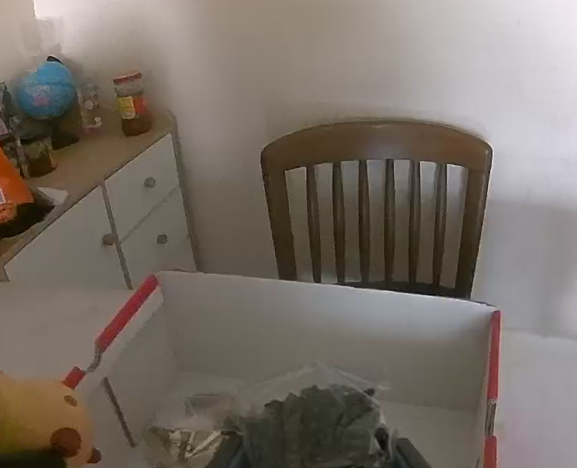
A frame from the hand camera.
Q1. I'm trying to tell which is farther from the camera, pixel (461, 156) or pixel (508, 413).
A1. Between pixel (461, 156) and pixel (508, 413), the object deeper in the scene is pixel (461, 156).

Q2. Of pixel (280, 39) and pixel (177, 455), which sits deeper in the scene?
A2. In terms of distance to the camera, between pixel (280, 39) and pixel (177, 455) the larger belongs to pixel (280, 39).

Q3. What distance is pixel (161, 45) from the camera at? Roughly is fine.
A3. Pixel (161, 45) appears at a camera distance of 1118 millimeters.

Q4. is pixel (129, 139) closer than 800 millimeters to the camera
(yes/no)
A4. no

